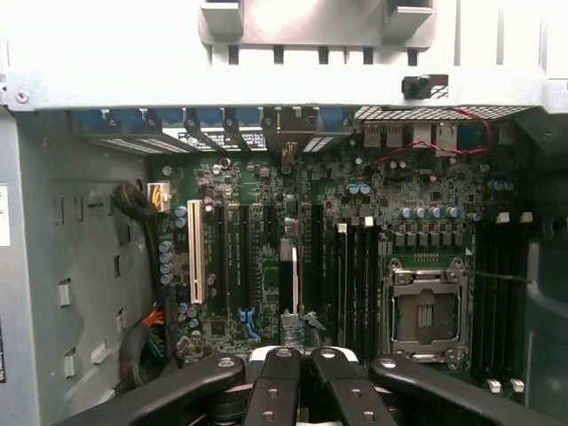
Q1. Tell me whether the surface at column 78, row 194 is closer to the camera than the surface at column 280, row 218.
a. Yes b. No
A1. a

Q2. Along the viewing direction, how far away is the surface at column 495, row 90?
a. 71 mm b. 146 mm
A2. b

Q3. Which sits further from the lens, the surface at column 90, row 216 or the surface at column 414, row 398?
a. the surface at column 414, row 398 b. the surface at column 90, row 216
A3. b

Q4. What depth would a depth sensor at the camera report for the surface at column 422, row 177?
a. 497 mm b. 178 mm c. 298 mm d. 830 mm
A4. c

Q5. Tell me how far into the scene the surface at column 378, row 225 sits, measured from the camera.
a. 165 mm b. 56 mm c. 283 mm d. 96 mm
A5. c

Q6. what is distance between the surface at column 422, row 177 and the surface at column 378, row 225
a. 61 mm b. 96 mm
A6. a

